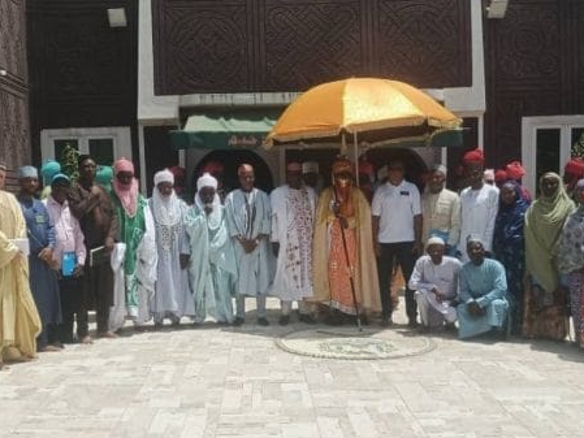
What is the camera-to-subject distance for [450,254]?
249 inches

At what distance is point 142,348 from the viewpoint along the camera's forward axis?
220 inches

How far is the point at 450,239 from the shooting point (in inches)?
247

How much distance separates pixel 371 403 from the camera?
13.2 ft

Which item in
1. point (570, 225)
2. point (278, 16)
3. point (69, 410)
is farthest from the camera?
point (278, 16)

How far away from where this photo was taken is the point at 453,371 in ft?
15.6

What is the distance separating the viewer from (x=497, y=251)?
6027 millimetres

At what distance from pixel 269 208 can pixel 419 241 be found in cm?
156

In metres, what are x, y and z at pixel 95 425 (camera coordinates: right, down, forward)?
(-1.16, 1.22, 3.72)

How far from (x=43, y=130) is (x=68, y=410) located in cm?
702

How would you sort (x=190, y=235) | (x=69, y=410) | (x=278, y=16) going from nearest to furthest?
1. (x=69, y=410)
2. (x=190, y=235)
3. (x=278, y=16)

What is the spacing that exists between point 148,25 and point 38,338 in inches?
220

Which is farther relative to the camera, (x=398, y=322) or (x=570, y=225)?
(x=398, y=322)

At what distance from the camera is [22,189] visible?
5.50 meters

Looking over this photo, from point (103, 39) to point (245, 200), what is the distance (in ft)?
16.2

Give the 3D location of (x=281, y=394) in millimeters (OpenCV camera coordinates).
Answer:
(-70, 1173, 4230)

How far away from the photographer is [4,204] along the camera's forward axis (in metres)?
5.20

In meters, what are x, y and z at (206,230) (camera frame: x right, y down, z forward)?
(-0.88, 0.12, 6.44)

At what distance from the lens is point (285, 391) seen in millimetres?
4285

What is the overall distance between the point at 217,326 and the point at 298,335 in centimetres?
98

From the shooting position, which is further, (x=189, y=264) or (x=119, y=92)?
(x=119, y=92)

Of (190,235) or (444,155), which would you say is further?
(444,155)

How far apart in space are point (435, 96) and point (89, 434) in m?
7.48
